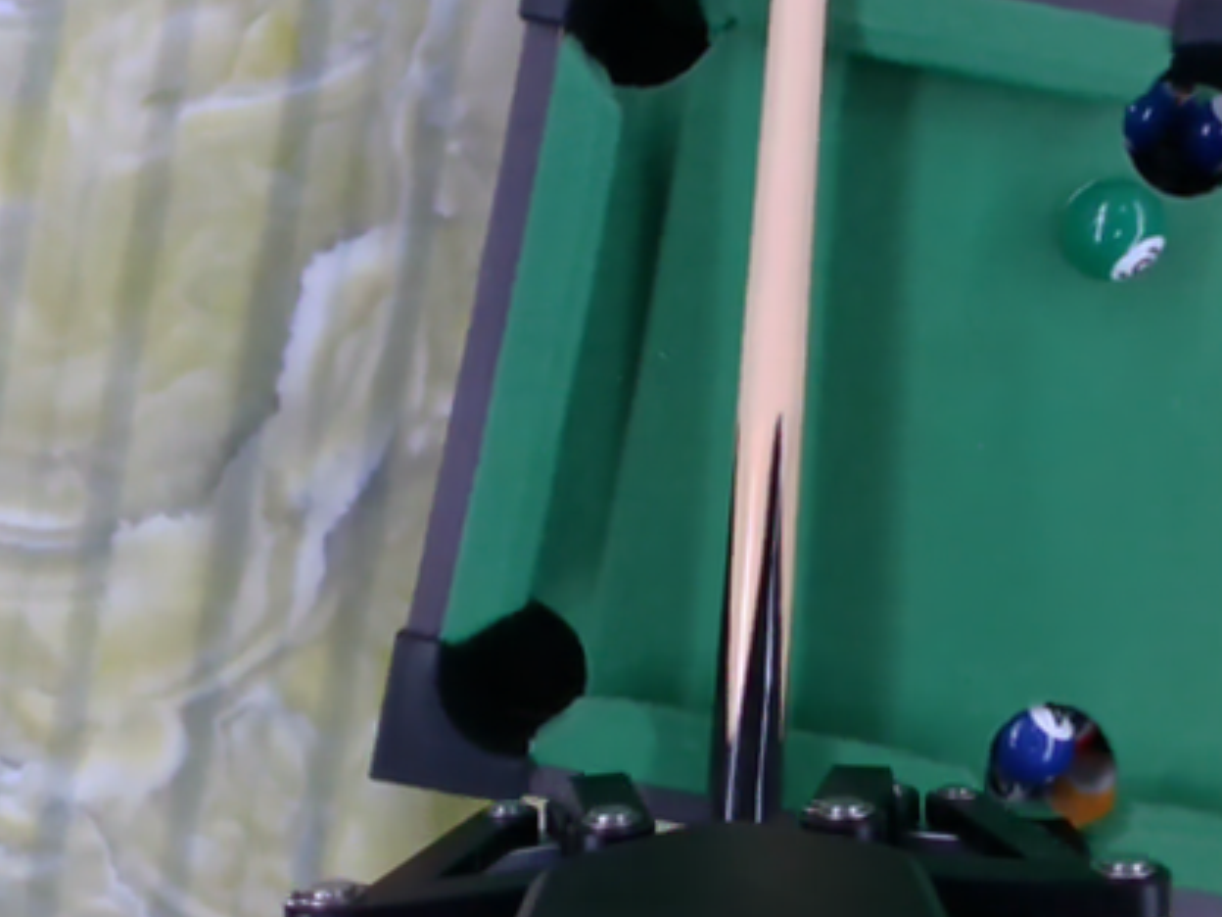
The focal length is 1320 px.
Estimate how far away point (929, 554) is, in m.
0.36
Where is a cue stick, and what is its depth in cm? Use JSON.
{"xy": [768, 451], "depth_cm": 32.4}
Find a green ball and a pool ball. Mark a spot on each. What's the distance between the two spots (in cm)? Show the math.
Green ball: at (1114, 210), depth ≈ 33.2 cm
Pool ball: at (1035, 742), depth ≈ 36.1 cm
Difference across the image ≈ 14.0 cm
Depth difference = 36.1 - 33.2 = 2.9 cm
Straight-line distance = √(difference across the image² + depth difference²) = √(14.0² + 2.9²) = 14.3 cm
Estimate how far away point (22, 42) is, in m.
0.41
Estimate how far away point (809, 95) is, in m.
0.32
